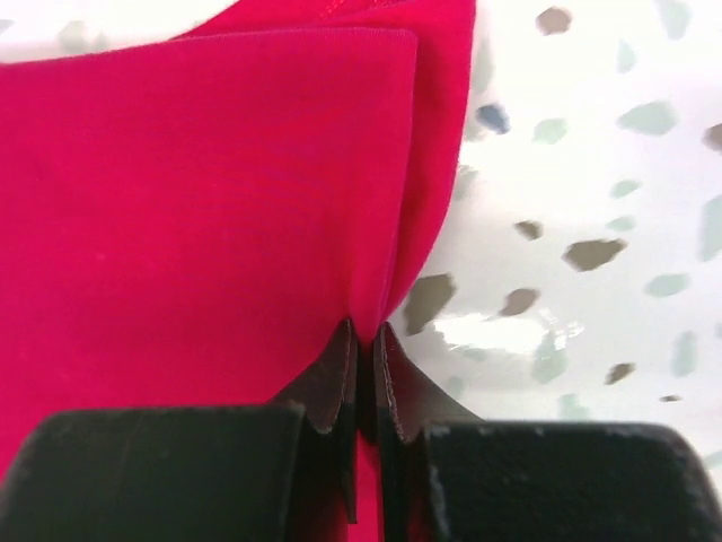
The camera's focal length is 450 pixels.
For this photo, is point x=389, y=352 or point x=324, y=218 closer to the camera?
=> It's point x=389, y=352.
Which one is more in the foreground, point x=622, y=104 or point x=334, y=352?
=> Point x=334, y=352 is in front.
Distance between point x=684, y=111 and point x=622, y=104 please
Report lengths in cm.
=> It's about 2.0 cm.
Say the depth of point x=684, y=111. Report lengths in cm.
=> Its depth is about 13.8 cm.
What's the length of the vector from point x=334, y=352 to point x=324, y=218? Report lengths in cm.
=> It comes to 4.8 cm.
